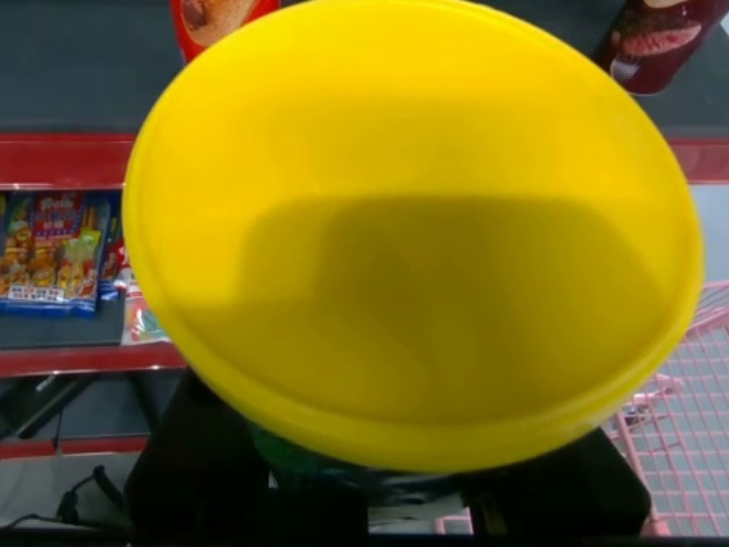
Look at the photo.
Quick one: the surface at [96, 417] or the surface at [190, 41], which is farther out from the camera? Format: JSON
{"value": "surface at [96, 417]"}
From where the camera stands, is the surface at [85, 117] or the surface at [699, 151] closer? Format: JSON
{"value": "surface at [85, 117]"}
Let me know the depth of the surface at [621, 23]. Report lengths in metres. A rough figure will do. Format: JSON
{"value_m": 0.41}
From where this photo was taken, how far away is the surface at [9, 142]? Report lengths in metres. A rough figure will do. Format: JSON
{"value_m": 0.31}
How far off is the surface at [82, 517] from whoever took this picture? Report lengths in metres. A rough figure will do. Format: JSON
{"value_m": 0.98}
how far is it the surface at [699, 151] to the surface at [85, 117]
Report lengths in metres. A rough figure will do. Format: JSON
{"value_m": 0.48}
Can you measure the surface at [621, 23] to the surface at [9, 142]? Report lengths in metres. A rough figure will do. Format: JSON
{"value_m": 0.47}
